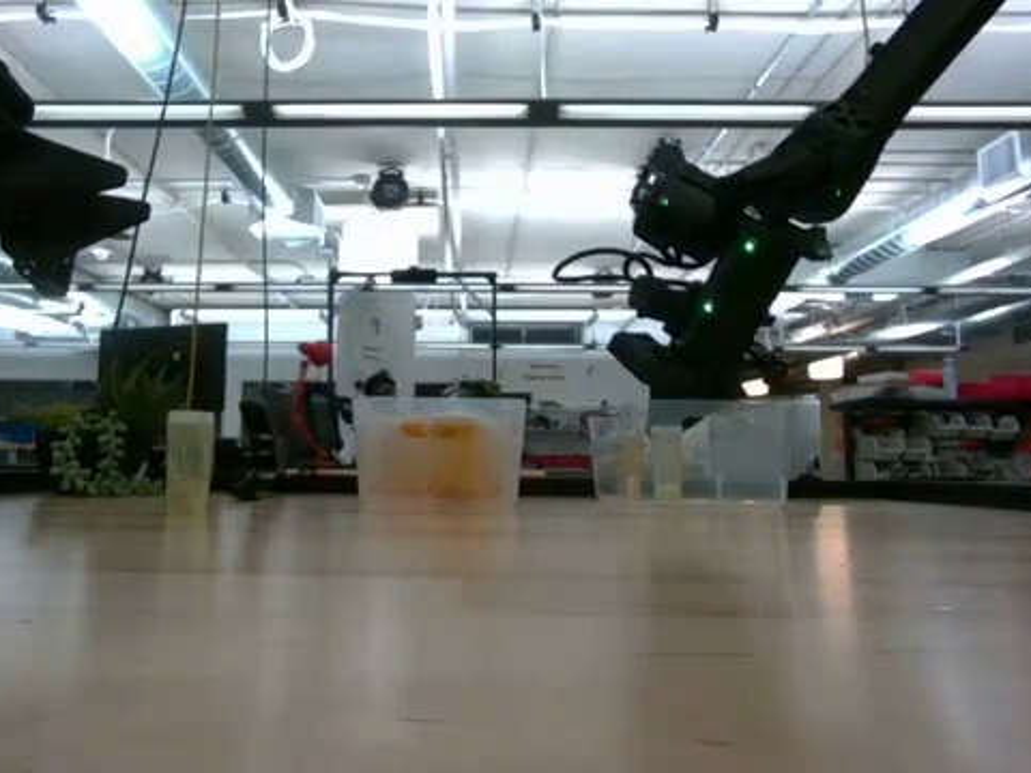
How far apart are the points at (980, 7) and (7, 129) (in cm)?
62.0
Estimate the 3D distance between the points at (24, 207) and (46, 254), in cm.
3.4
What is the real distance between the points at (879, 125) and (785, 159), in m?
0.067
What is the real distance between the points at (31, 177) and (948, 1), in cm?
60.0
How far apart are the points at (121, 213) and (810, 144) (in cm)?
47.7
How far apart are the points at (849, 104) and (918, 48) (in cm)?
5.2
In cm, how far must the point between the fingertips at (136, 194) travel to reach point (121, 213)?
2.3
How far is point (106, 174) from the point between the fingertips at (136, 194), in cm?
2.5
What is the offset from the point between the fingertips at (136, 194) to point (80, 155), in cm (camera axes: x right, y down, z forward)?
-1.9, -1.4, -2.6
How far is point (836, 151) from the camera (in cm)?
51.1
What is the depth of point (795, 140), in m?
0.530
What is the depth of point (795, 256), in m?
0.542
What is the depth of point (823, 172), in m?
0.513
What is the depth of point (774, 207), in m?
0.596
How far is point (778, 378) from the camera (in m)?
0.632
